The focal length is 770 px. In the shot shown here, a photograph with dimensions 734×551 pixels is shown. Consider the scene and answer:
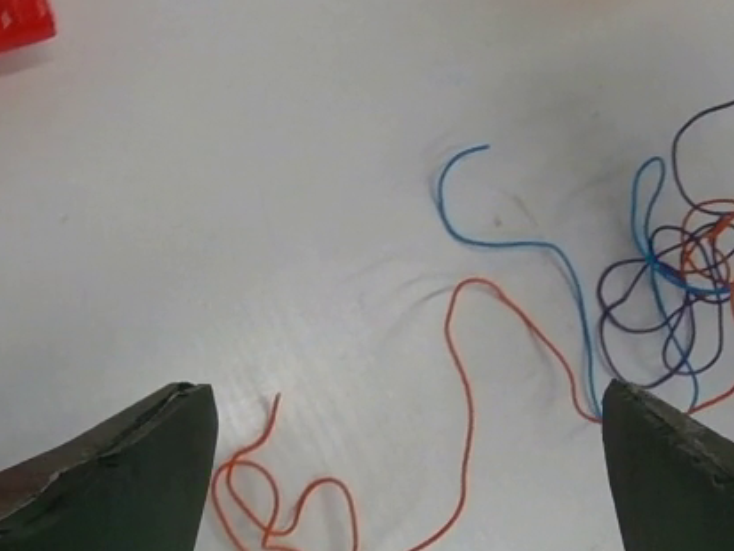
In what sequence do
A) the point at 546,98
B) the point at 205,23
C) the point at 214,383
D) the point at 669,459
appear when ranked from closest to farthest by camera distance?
the point at 669,459, the point at 214,383, the point at 205,23, the point at 546,98

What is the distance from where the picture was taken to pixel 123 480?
105mm

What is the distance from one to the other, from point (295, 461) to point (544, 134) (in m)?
0.198

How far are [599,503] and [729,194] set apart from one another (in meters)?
0.184

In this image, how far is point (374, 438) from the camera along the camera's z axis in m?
0.322

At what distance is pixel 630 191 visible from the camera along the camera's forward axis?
1.271 ft

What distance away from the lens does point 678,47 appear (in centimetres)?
41.7

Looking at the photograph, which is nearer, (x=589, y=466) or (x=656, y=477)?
(x=656, y=477)

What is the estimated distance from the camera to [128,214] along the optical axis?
31.0 cm

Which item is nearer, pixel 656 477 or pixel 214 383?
pixel 656 477

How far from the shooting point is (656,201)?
39.1 cm

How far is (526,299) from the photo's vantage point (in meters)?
0.357

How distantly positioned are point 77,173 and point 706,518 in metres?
0.274

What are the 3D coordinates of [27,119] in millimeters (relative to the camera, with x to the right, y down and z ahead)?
(-132, -60, 306)

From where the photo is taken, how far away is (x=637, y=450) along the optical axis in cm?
12.5

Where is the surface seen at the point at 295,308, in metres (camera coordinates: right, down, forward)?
(-0.030, 0.014, 0.323)

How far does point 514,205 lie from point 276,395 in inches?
5.70

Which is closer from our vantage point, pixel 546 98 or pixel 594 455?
pixel 594 455

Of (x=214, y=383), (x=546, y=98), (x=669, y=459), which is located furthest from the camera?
(x=546, y=98)

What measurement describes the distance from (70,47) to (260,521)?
0.204 metres

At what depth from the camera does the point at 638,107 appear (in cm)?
40.0

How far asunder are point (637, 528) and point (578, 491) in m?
0.235

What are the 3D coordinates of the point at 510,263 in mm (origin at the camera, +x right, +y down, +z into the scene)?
(67, -5, 358)
